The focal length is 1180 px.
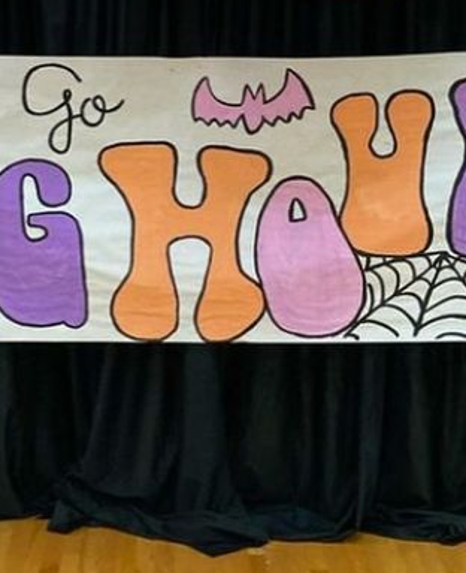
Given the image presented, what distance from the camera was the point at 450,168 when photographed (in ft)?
10.4

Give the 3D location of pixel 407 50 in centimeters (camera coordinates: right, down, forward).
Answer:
(47, -64, 318)

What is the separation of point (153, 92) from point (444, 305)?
96 cm

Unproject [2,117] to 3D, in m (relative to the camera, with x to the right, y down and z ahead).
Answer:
(-0.61, -0.45, 3.07)

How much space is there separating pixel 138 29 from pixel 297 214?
25.8 inches

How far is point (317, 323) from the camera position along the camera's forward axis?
10.5 ft

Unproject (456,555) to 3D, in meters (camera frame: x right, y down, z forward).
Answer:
(0.58, 0.69, 3.23)

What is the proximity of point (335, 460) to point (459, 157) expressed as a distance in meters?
0.89

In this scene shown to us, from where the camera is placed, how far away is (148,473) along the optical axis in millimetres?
3305

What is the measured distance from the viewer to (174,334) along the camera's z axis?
317cm

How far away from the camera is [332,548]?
3251mm

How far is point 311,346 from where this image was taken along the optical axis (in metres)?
3.30

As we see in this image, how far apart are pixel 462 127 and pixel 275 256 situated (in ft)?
1.97

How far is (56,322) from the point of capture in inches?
124

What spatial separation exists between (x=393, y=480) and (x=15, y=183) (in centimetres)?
133

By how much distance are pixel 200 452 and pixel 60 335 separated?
1.65 feet

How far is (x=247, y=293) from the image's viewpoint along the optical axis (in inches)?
125

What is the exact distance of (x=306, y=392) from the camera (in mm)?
3344
